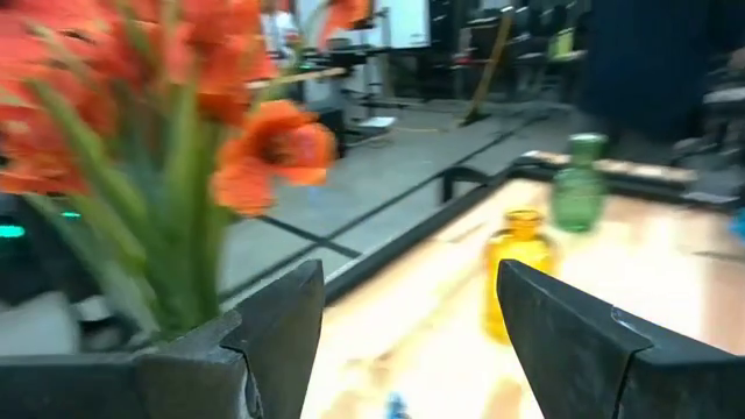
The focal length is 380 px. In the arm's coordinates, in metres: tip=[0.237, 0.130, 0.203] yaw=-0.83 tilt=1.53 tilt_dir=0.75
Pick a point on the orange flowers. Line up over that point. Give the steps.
Orange flowers: at (175, 139)
Going straight down, the gripper lands: below the picture
Offset right in the picture ≈ -0.086 m
Offset up in the picture ≈ 0.050 m
Picture right, in the arm's axes = (cos(yaw), sin(yaw)) = (cos(-0.83), sin(-0.83)) = (0.675, -0.738)
Picture up, in the arm's axes = (-sin(yaw), cos(yaw)) = (0.738, 0.675)
Move = offset right × picture right + offset up × picture up = -0.086 × (0.675, -0.738) + 0.050 × (0.738, 0.675) = (-0.021, 0.097) m
New position = tip + move = (0.237, 0.130) + (-0.021, 0.097) = (0.216, 0.227) m
Length of the move = √((-0.021)² + 0.097²) = 0.099 m
Already lined up (within 0.02 m)? 0.099 ≥ 0.02, so no
